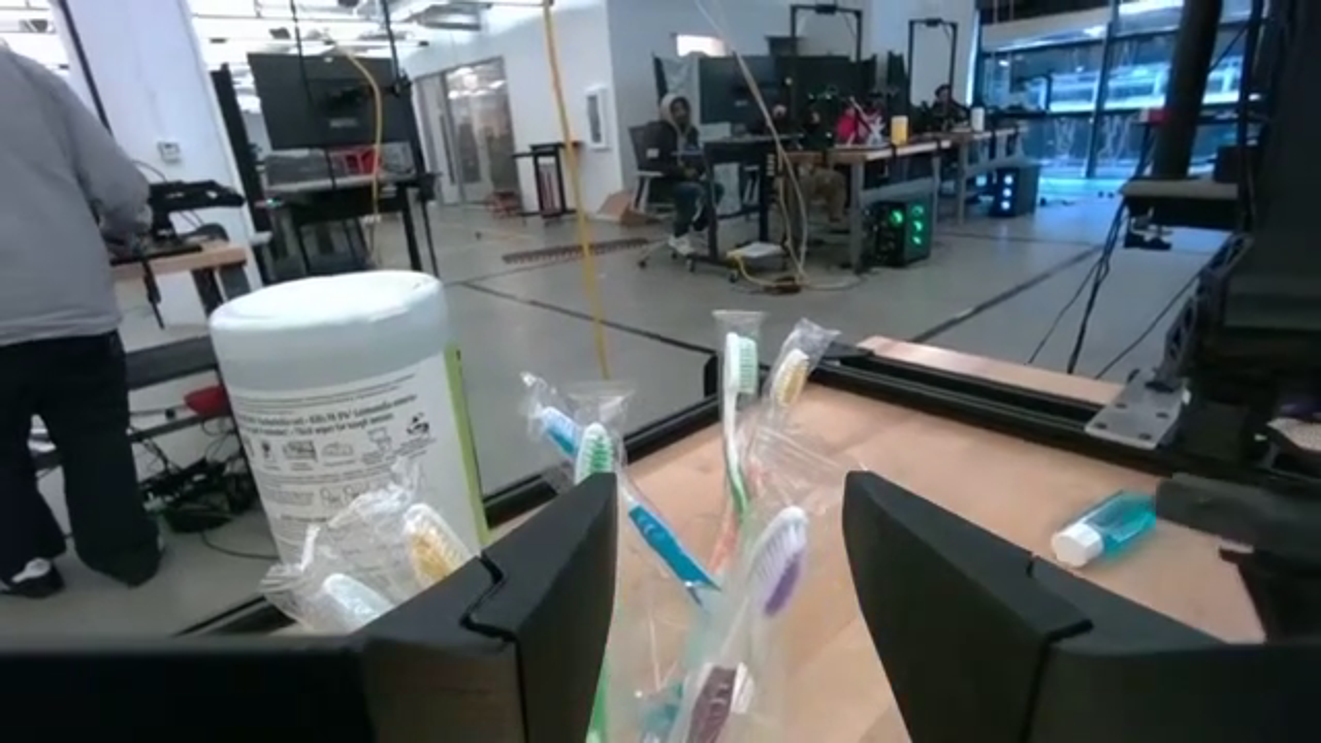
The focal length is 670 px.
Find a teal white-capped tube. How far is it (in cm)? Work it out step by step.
Pixel: (1117, 523)
Endpoints: (1091, 508), (1118, 552)
Size in pixels = √((1118 - 1091)² + (552 - 508)²) = 52 px
Real size ≈ 3.2 cm
Distance from the camera = focal length × real size / size in pixels = 670 × 3.2 / 52 = 41.2 cm
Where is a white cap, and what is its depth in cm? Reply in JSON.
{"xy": [1076, 543], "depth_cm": 42.2}
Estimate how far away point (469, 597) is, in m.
0.07
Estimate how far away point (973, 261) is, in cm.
472.0
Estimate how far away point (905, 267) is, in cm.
473.2
